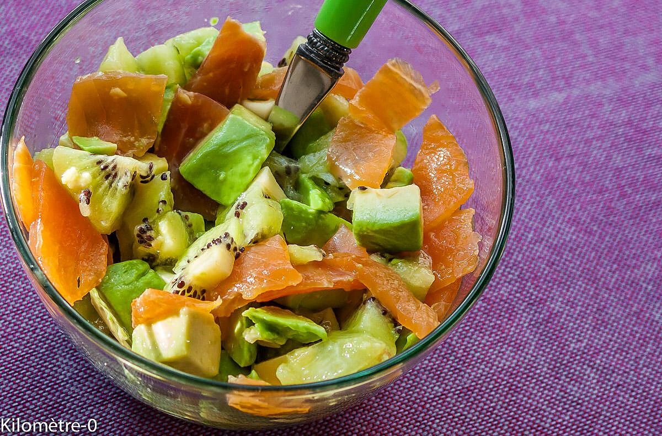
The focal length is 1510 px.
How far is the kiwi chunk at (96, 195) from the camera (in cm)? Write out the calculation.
Edge pixels: (52, 166), (153, 166)
Physical size ≈ 2.6 cm
Apparent size = 153 − 52 = 101 px
Distance from the camera = focal length × physical size / apparent size = 1510 × 2.6 / 101 = 38.9 cm
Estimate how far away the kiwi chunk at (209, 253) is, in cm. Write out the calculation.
Edge pixels: (167, 290), (240, 221)
Physical size ≈ 2.6 cm
Apparent size = √((240 − 167)² + (290 − 221)²) = 100 px
Distance from the camera = focal length × physical size / apparent size = 1510 × 2.6 / 100 = 39.3 cm
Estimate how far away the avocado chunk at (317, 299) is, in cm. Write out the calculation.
Edge pixels: (280, 305), (361, 293)
Physical size ≈ 2.2 cm
Apparent size = √((361 − 280)² + (305 − 293)²) = 82 px
Distance from the camera = focal length × physical size / apparent size = 1510 × 2.2 / 82 = 40.5 cm
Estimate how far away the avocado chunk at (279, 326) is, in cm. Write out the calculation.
Edge pixels: (243, 333), (327, 333)
Physical size ≈ 2.1 cm
Apparent size = 327 − 243 = 84 px
Distance from the camera = focal length × physical size / apparent size = 1510 × 2.1 / 84 = 37.8 cm
